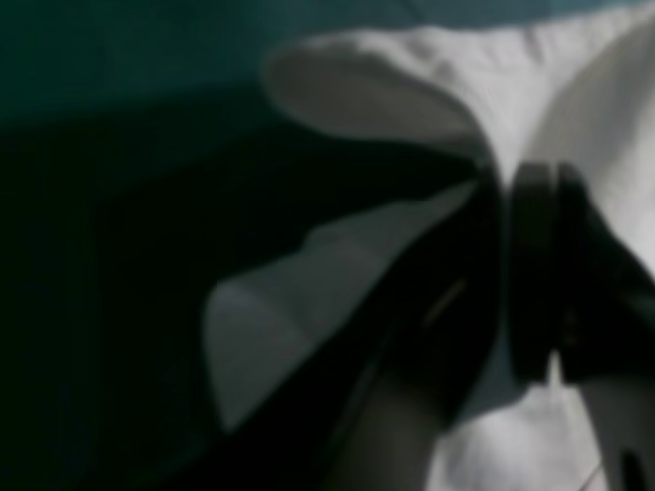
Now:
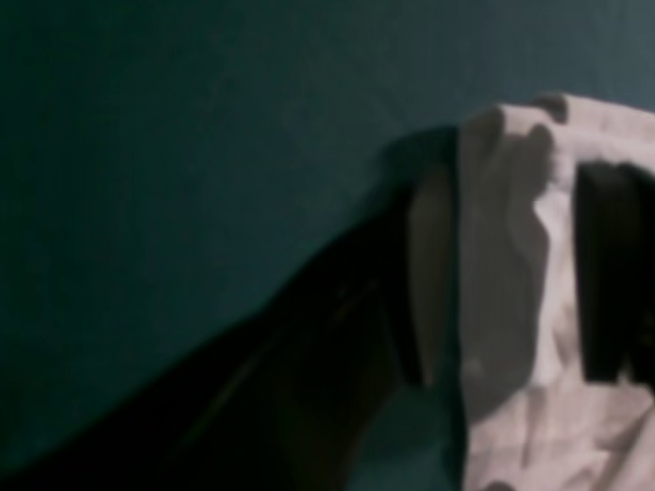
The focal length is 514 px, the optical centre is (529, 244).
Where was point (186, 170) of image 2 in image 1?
out of view
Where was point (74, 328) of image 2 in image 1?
out of view
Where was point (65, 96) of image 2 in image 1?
out of view
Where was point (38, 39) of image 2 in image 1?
out of view
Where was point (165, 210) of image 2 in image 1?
out of view
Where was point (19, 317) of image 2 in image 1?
out of view
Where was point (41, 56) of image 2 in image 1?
out of view
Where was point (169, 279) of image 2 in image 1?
out of view
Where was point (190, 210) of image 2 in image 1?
out of view
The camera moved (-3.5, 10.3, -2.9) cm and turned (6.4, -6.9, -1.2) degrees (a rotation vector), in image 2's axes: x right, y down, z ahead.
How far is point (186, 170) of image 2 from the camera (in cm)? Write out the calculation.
Match in image 1: out of view, so can't triangulate
Estimated depth ≈ 12.2 cm
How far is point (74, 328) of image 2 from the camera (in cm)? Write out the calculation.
Match in image 1: out of view, so can't triangulate
Estimated depth ≈ 10.9 cm
